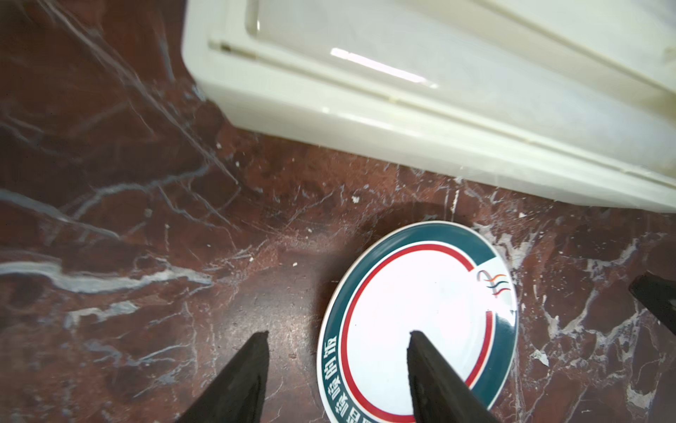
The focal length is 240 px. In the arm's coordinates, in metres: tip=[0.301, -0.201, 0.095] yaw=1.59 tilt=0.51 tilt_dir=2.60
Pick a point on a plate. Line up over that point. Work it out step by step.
Plate: at (430, 281)
Where the gripper would land: (303, 277)
Error right in the image ~ 0.107 m
Error up in the image ~ -0.010 m
Image right, in the arm's axes = (cos(yaw), sin(yaw)) = (cos(1.59), sin(1.59)) = (-0.019, 1.000)
Image up, in the arm's axes = (-sin(yaw), cos(yaw)) = (-1.000, -0.019)
Move = error right * image right + error up * image up = 0.107 * (-0.019, 1.000) + (-0.010) * (-1.000, -0.019) = (0.008, 0.107) m
Target = tip + move = (0.301, -0.201) + (0.008, 0.107) = (0.309, -0.094) m
Distance to move = sqrt(0.008**2 + 0.107**2) = 0.107 m
Lined up before moving (within 0.02 m)? 0.107 >= 0.02, so no
